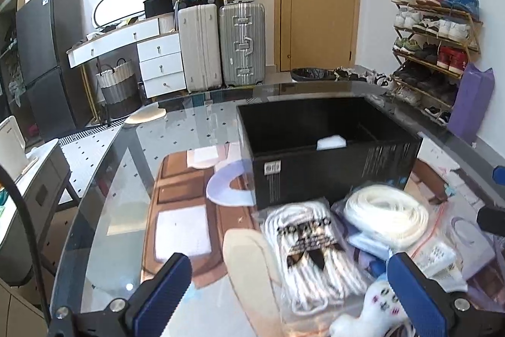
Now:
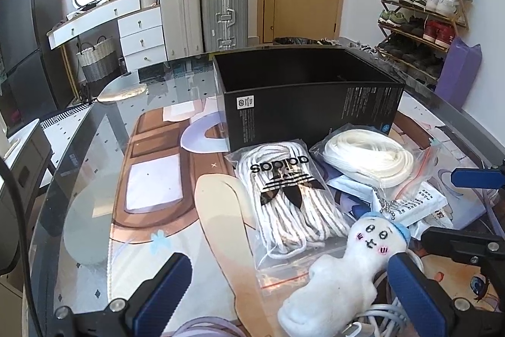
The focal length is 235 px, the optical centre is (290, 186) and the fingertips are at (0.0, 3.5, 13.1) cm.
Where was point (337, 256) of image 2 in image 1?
[354, 315]
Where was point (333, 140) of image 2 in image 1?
[353, 198]
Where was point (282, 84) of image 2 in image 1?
[306, 144]
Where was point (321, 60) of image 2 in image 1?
[341, 109]
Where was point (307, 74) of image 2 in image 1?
[328, 123]
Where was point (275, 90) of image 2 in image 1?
[300, 156]
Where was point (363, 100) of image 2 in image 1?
[383, 158]
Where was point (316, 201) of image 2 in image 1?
[337, 263]
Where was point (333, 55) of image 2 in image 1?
[353, 104]
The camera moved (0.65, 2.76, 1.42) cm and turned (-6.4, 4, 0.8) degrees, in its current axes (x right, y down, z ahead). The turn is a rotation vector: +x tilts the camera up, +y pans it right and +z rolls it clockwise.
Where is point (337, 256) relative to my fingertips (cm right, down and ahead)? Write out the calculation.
Match in image 1: (354, 315)
Lens distortion: too large to triangulate
Depth by eye: about 14.7 cm
Right of the camera: about 3.1 cm
Down from the camera: about 4.6 cm
From the fingertips = (right, down, depth) - fingertips = (3.1, 4.6, 14.7) - (0.0, 3.5, 13.1) = (3.1, 1.1, 1.6) cm
If I closed now, would that point be between the fingertips? maybe
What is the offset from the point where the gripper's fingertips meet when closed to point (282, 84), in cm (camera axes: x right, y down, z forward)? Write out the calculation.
Match in image 1: (306, 144)
Lens distortion: too large to triangulate
Depth by eye: about 27.8 cm
Right of the camera: about -1.0 cm
Down from the camera: about -12.9 cm
From the fingertips = (right, down, depth) - fingertips = (-1.0, -12.9, 27.8) - (0.0, 3.5, 13.1) = (-1.0, -16.4, 14.7) cm
If I closed now, would that point be between the fingertips? no
